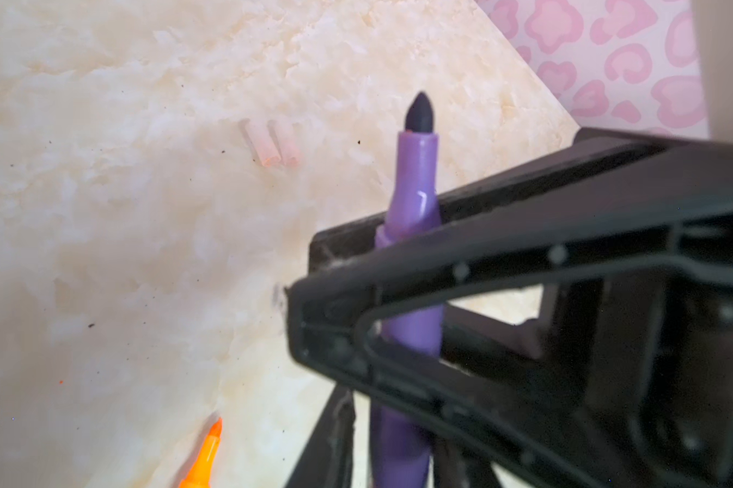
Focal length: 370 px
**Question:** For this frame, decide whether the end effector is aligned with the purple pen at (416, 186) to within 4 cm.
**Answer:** No.

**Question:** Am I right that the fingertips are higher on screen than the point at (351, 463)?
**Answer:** Yes.

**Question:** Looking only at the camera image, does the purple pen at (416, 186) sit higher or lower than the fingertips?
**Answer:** Higher.

